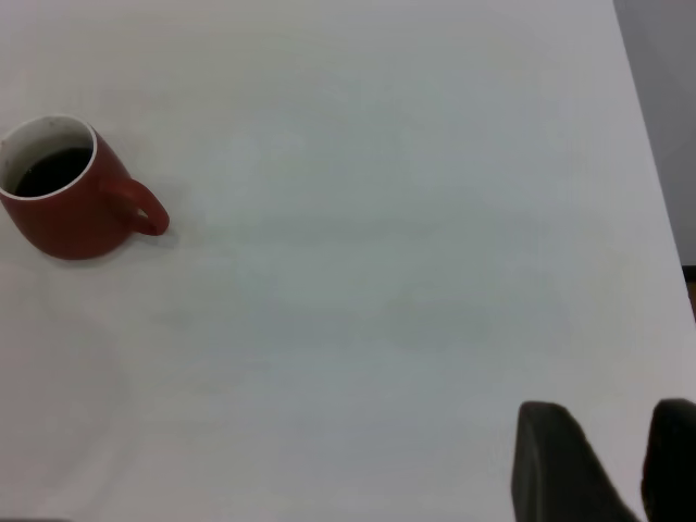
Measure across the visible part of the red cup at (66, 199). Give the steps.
Real size ≈ 9.8 cm
Endpoints: (26, 236), (116, 155)
Size in the image = √((116 − 26)² + (236 − 155)²) = 121 px
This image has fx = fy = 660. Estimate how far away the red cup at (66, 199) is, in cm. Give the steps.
Depth = focal length × real size ÷ size in the image = 660 × 9.8 ÷ 121 = 53.5 cm
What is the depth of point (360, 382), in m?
0.493
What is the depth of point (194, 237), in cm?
56.2
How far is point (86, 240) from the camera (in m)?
0.536
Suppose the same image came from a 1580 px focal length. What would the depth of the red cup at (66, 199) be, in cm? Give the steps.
Depth = focal length × real size ÷ size in the image = 1580 × 9.8 ÷ 121 = 128.0 cm
